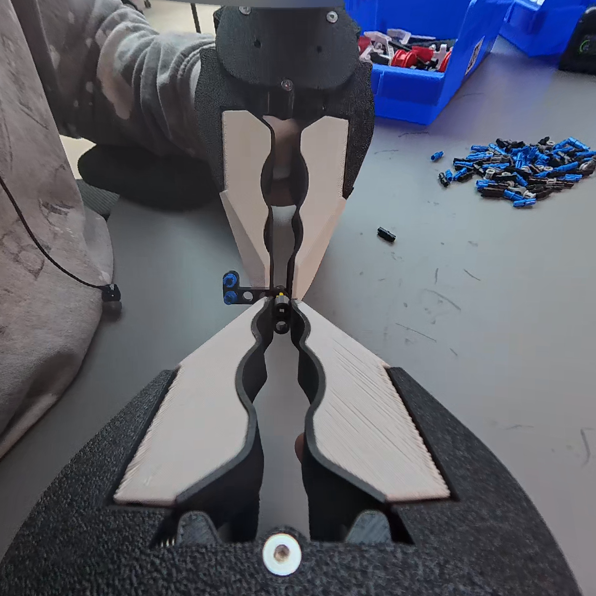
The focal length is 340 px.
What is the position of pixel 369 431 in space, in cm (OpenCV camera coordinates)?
(1.6, 3.1, 7.4)

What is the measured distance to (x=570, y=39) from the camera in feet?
1.556

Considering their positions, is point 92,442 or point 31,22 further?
point 31,22

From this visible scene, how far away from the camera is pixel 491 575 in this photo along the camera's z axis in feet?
0.161

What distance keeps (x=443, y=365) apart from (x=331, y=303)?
8.3 cm

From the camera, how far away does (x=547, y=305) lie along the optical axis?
233 millimetres

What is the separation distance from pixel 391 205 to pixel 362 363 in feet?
0.817

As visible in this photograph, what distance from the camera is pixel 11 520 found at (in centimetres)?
15.2

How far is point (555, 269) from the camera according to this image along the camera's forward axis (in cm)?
25.5

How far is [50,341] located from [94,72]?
0.273 meters

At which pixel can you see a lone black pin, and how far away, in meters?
(386, 234), 0.282 meters

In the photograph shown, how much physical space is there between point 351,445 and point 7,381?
7.73 inches

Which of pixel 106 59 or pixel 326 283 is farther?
pixel 106 59

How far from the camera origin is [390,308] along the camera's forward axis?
0.775 feet

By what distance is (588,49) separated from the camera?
1.536ft

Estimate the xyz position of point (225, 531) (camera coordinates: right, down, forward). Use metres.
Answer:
(-0.034, 0.110, 0.146)

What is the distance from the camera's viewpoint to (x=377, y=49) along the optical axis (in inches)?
21.81

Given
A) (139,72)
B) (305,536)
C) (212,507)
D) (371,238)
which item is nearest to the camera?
(212,507)
